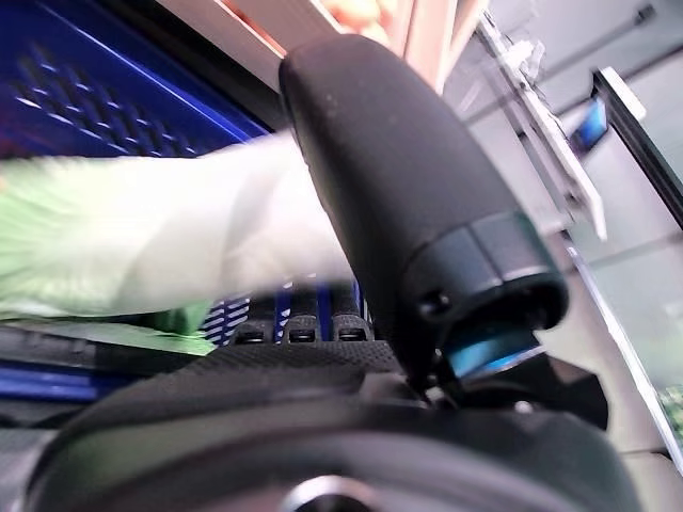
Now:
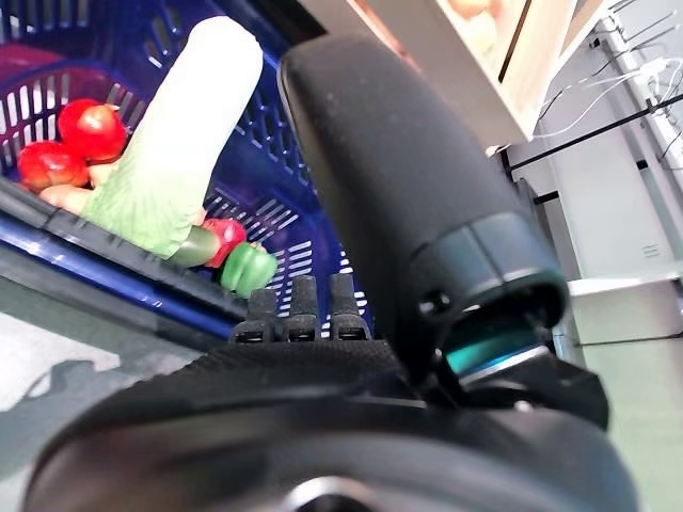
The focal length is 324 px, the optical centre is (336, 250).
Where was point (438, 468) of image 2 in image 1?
on the gripper
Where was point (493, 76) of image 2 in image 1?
hidden
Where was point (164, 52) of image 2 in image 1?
[39, 91]
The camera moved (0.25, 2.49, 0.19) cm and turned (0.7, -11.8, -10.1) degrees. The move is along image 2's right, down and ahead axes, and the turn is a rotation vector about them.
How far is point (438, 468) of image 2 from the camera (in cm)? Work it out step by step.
Same point in image 1: it moves with the camera, so can't triangulate
Depth ≈ 4.6 cm
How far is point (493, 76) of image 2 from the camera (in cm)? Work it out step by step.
Same point in image 1: hidden, so can't triangulate
Depth ≈ 32.7 cm
